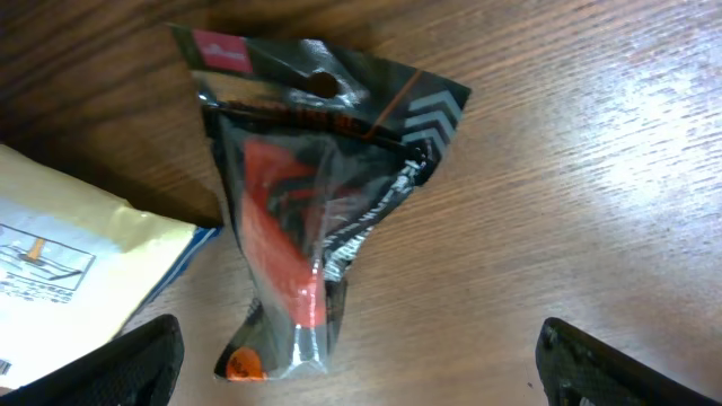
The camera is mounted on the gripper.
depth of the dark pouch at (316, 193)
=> Maybe 115 millimetres.
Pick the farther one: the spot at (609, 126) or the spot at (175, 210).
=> Farther: the spot at (175, 210)
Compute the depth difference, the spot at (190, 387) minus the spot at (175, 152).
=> 75 millimetres more distance.
